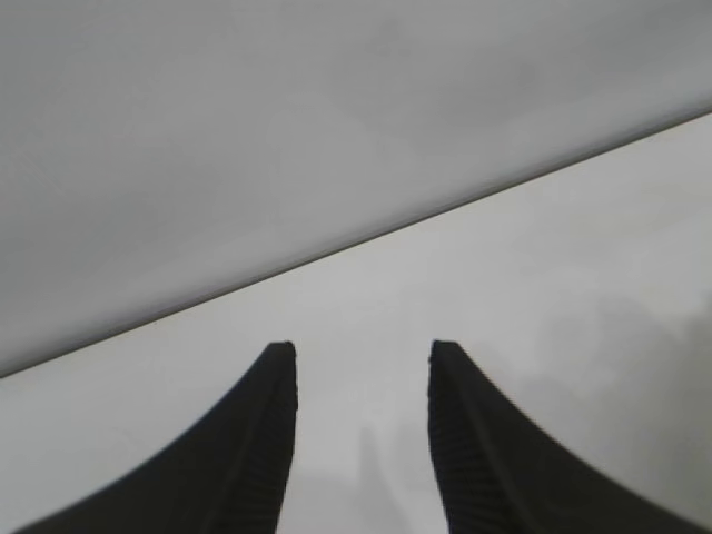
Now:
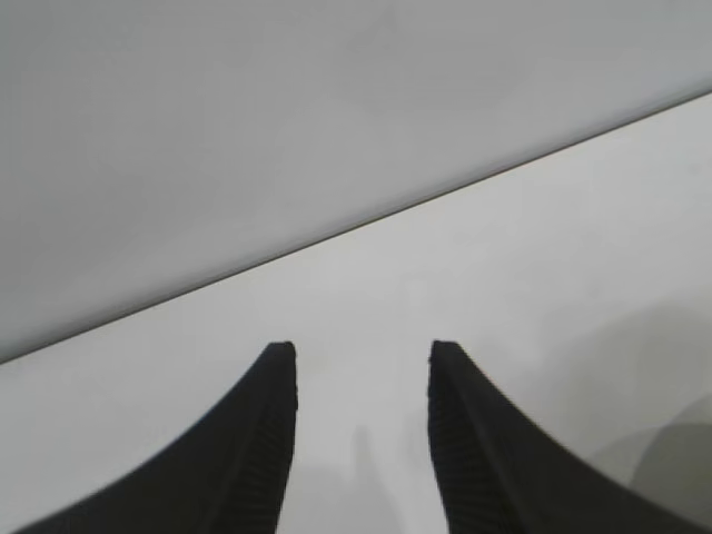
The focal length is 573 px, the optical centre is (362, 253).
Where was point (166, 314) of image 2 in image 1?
[163, 330]
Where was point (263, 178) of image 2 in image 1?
[263, 192]
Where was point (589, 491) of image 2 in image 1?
on the gripper
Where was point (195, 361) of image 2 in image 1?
[192, 378]
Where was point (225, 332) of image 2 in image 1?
[223, 349]
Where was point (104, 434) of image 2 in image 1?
[97, 454]
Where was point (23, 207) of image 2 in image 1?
[18, 220]
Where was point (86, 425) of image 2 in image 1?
[79, 444]
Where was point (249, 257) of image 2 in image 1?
[249, 272]
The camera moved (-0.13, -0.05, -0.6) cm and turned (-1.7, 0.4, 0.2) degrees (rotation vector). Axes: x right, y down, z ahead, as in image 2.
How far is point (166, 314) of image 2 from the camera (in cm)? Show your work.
Same point in image 1: (163, 330)
Lens distortion: small
With the camera's turn undone = (163, 330) rotated by (1.7, -0.4, -0.2) degrees = (159, 314)
Shift in x = 159 - 166 = -7 px, too small to triangulate
Depth by eye ~ 31.6 cm
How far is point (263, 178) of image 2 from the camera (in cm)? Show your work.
Same point in image 1: (263, 192)
Lens distortion: small
With the camera's turn undone = (263, 192) rotated by (1.7, -0.4, -0.2) degrees = (258, 175)
Shift in x = 258 - 263 = -5 px, too small to triangulate
Depth by eye ~ 29.0 cm
